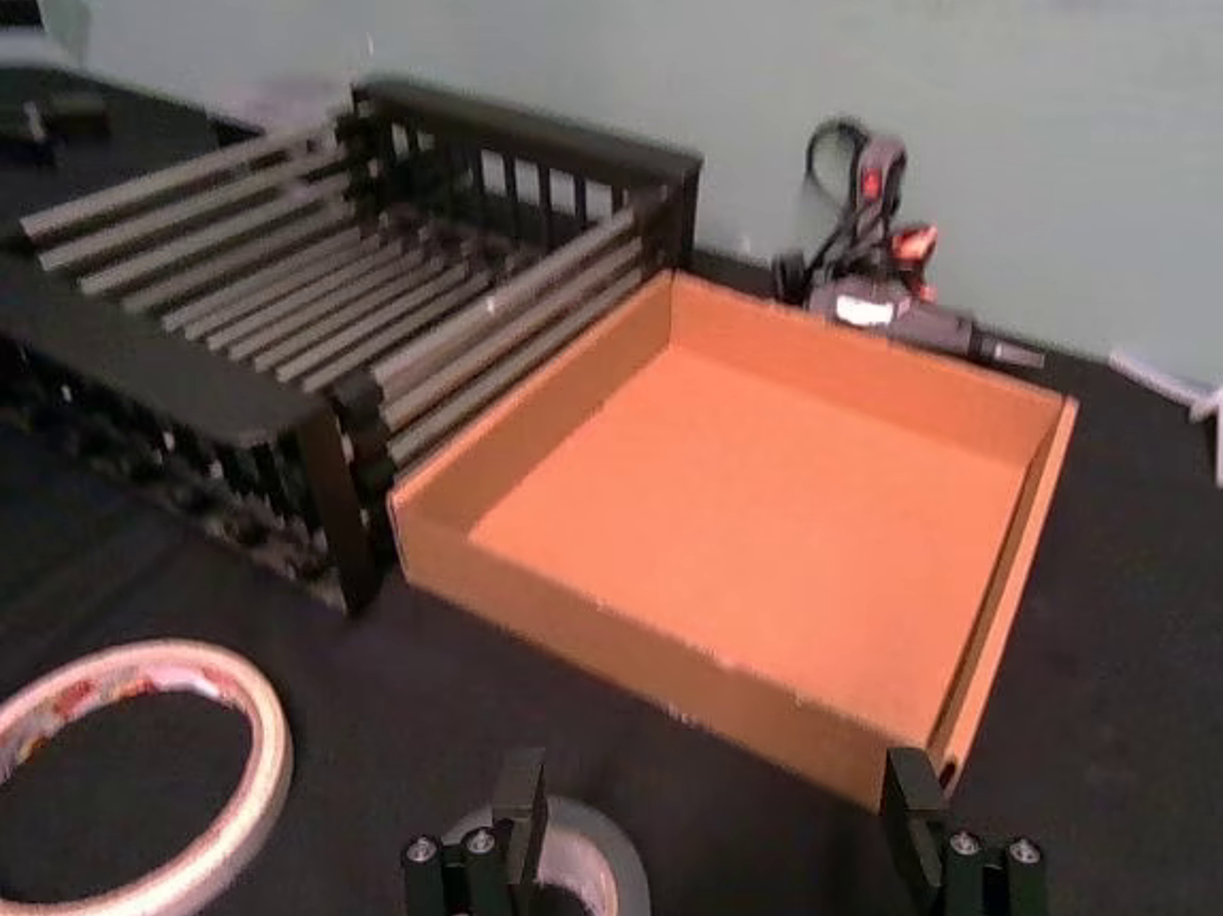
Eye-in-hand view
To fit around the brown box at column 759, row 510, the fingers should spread 20 cm.
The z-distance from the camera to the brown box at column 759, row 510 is 35 cm.
